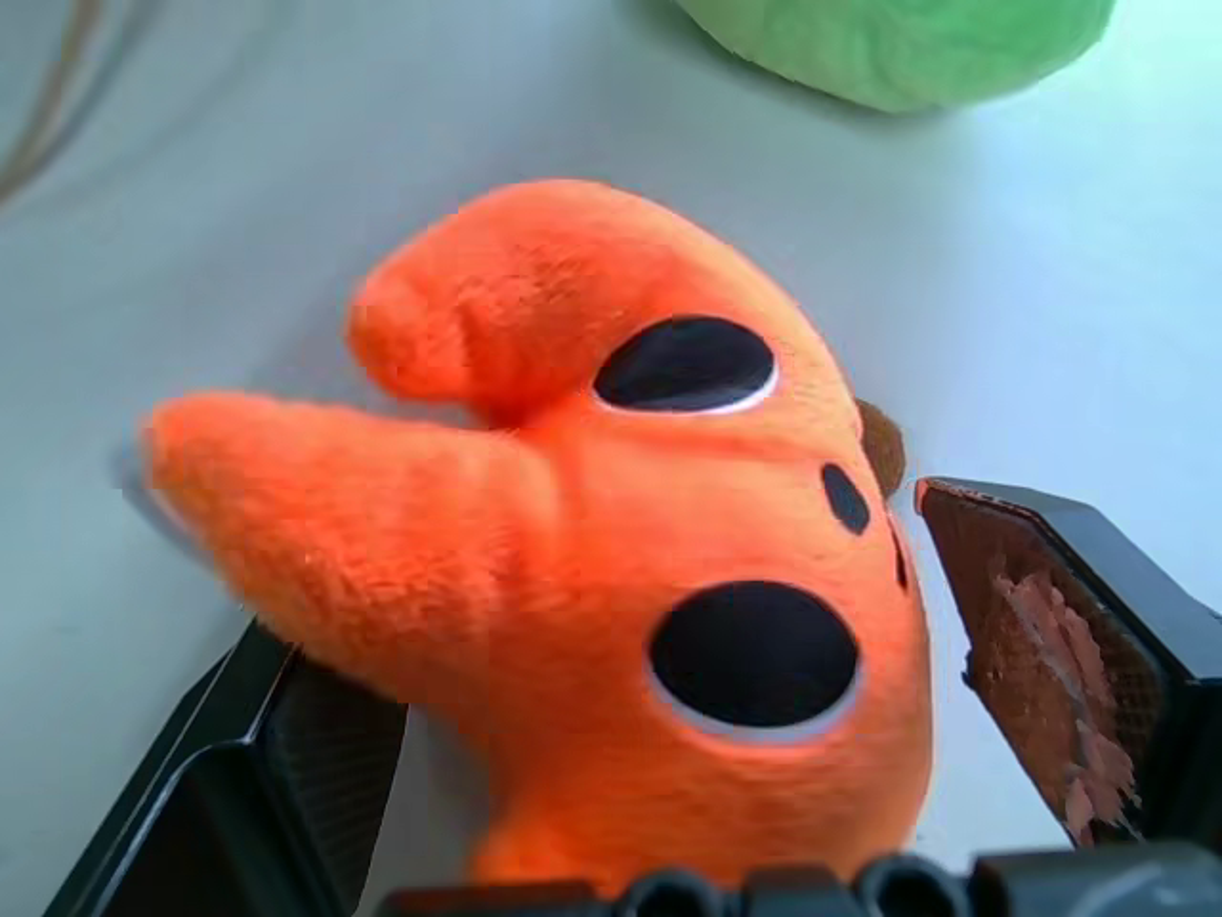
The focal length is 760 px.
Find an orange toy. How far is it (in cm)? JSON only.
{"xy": [631, 554], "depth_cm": 6.5}
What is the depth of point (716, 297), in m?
0.084
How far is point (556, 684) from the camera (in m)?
0.064
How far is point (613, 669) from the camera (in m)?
0.063
